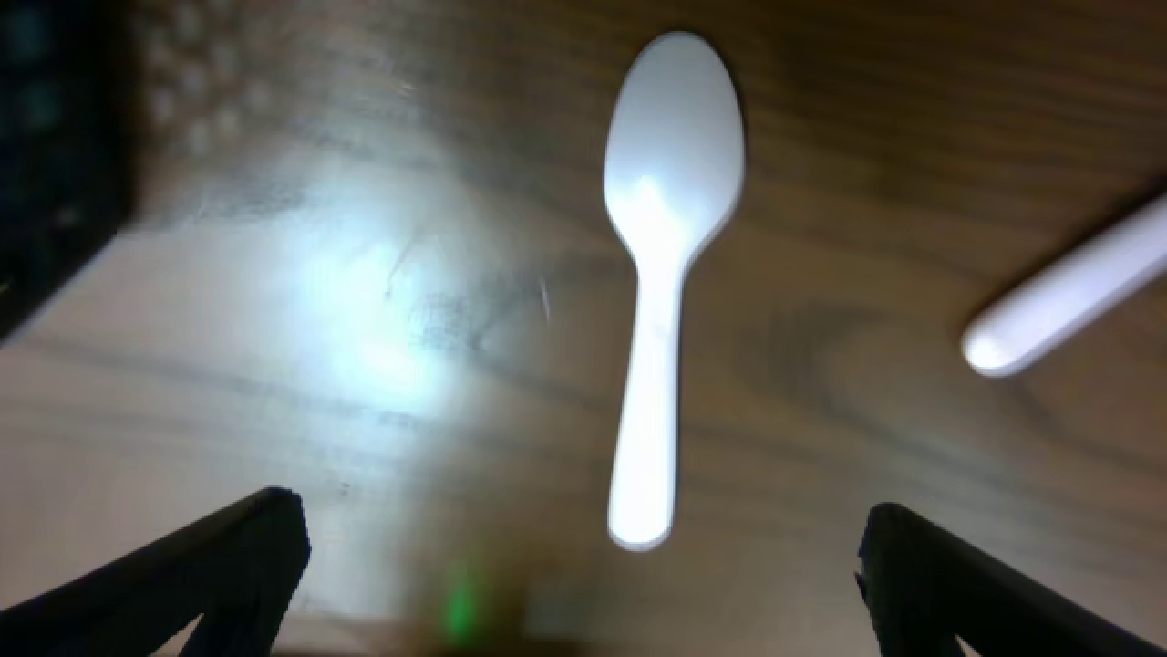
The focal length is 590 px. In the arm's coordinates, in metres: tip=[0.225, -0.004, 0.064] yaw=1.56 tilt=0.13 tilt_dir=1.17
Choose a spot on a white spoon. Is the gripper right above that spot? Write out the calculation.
White spoon: pixel (675, 163)
Spot straight below the gripper: (545, 317)
Gap right in the image ≈ 0.034 m
Gap up in the image ≈ 0.042 m
Image right, in the arm's axes = (cos(yaw), sin(yaw)) = (cos(1.56), sin(1.56)) = (0.011, 1.000)
Image up, in the arm's axes = (-sin(yaw), cos(yaw)) = (-1.000, 0.011)
Move = gap right × image right + gap up × image up = 0.034 × (0.011, 1.000) + 0.042 × (-1.000, 0.011) = (-0.042, 0.034) m
Target = tip + move = (0.225, -0.004) + (-0.042, 0.034) = (0.183, 0.030) m
Length of the move = √((-0.042)² + 0.034²) = 0.054 m
Lined up (within 0.02 m)? 0.054 ≥ 0.02, so no
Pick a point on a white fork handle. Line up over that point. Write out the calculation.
White fork handle: pixel (1091, 280)
Spot straight below the gripper: (545, 317)
Gap right in the image ≈ 0.156 m
Gap up in the image ≈ 0.009 m
Image right, in the arm's axes = (cos(yaw), sin(yaw)) = (cos(1.56), sin(1.56)) = (0.011, 1.000)
Image up, in the arm's axes = (-sin(yaw), cos(yaw)) = (-1.000, 0.011)
Move = gap right × image right + gap up × image up = 0.156 × (0.011, 1.000) + 0.009 × (-1.000, 0.011) = (-0.007, 0.156) m
Target = tip + move = (0.225, -0.004) + (-0.007, 0.156) = (0.218, 0.152) m
Length of the move = √((-0.007)² + 0.156²) = 0.156 m
Lined up before the move (within 0.02 m)? 0.156 ≥ 0.02, so no
